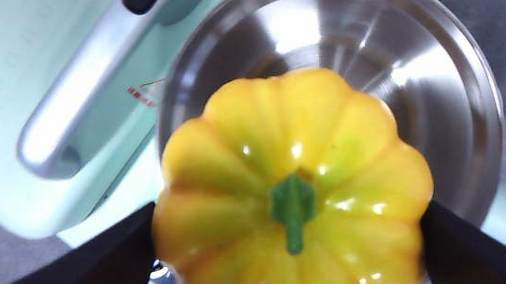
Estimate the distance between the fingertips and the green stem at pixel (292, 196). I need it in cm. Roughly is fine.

2cm

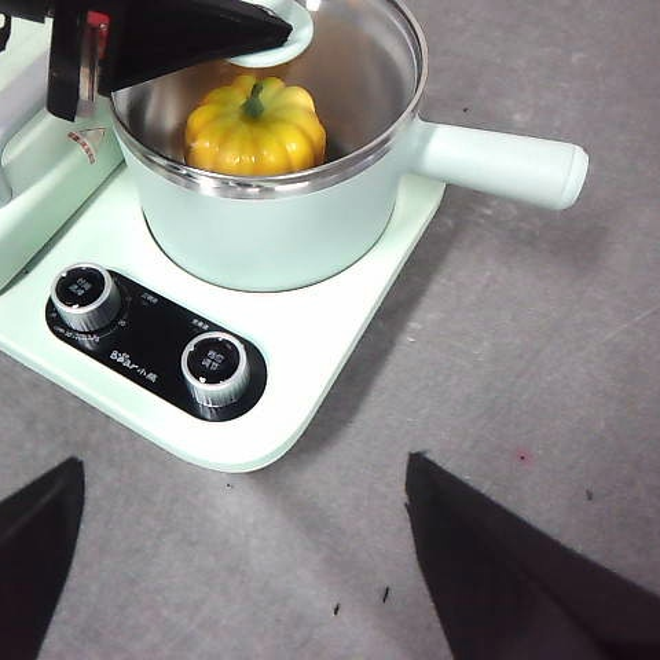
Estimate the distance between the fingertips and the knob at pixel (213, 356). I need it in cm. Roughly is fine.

18cm

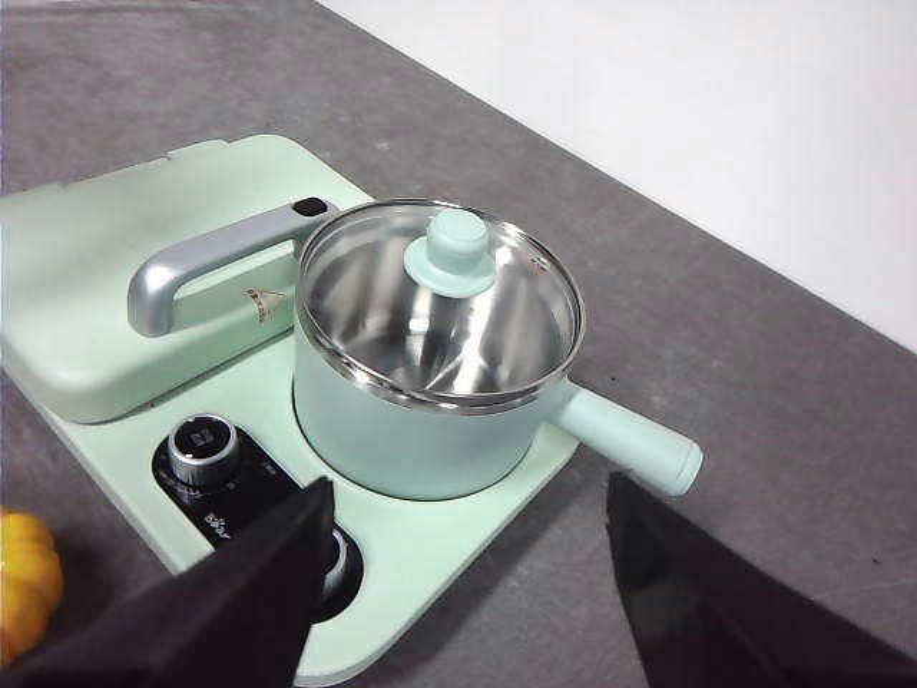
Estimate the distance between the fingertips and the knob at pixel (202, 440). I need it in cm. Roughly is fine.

25cm

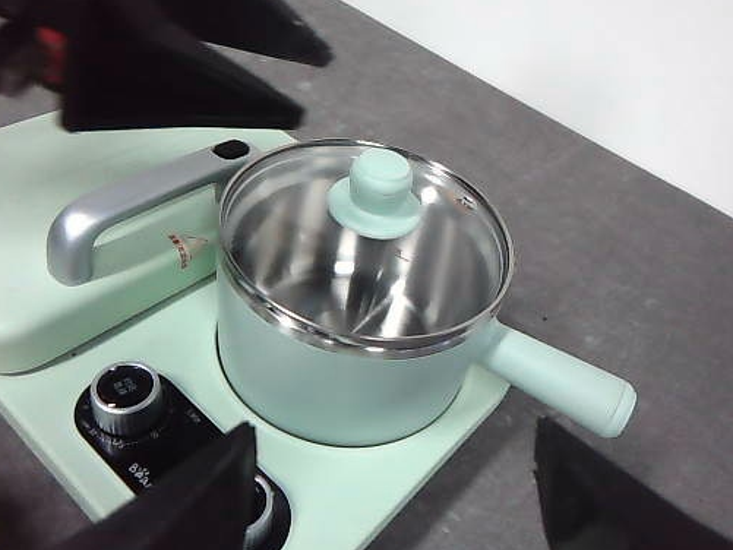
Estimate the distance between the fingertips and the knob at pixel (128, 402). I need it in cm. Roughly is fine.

25cm

